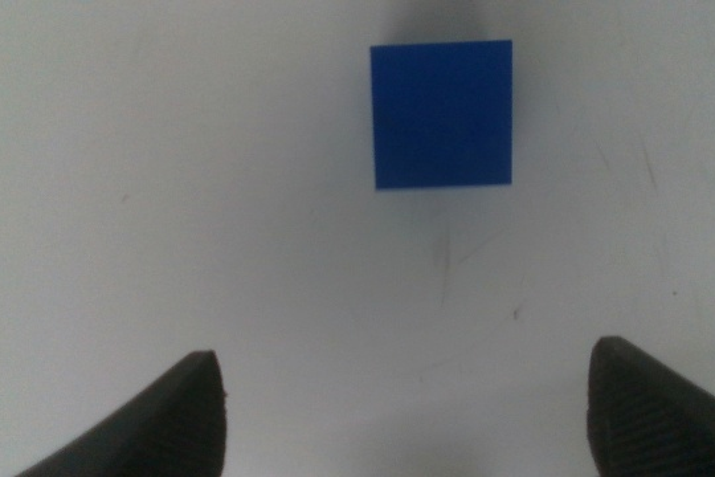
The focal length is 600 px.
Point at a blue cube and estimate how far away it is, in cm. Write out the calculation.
Position in the image: (440, 81)
Edges: (441, 44), (446, 186)
Apparent size = sqrt((446 - 441)^2 + (186 - 44)^2) = 142 px
Physical size ≈ 4.6 cm
Distance from the camera = focal length * physical size / apparent size = 600 * 4.6 / 142 = 19.4 cm
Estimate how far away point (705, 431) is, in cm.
8.1
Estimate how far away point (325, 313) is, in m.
0.265
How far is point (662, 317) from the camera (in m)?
0.261
